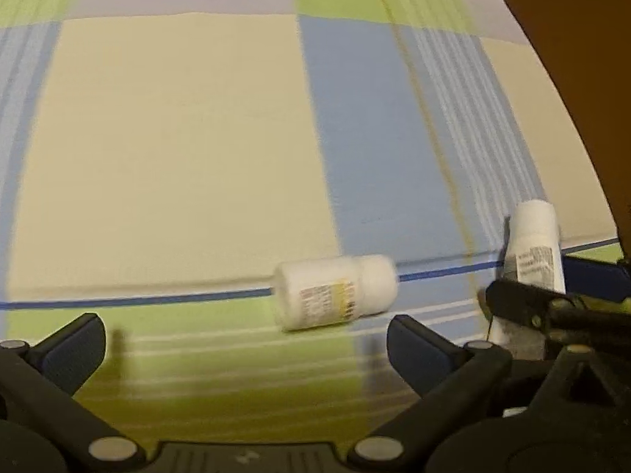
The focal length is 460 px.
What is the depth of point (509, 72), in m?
0.29
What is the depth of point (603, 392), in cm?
6.5
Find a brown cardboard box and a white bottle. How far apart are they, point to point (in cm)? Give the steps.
Brown cardboard box: pixel (582, 10), depth ≈ 24.4 cm
White bottle: pixel (338, 288), depth ≈ 17.2 cm
Offset in the image plane ≈ 27.6 cm
Depth offset = 24.4 − 17.2 = 7.2 cm
Total distance = √(offset in the image plane² + depth offset²) = √(27.6² + 7.2²) = 28.5 cm
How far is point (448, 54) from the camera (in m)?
0.28
